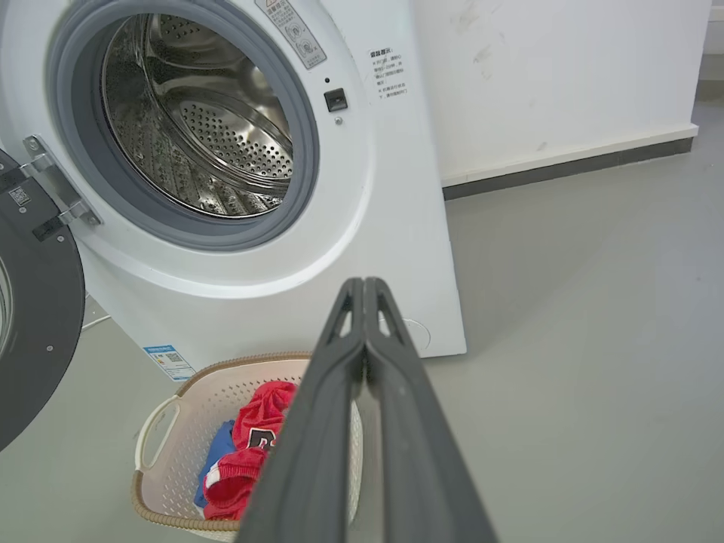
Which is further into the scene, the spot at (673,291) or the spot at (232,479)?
spot at (673,291)

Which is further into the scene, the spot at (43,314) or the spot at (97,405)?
spot at (97,405)

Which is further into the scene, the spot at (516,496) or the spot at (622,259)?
spot at (622,259)

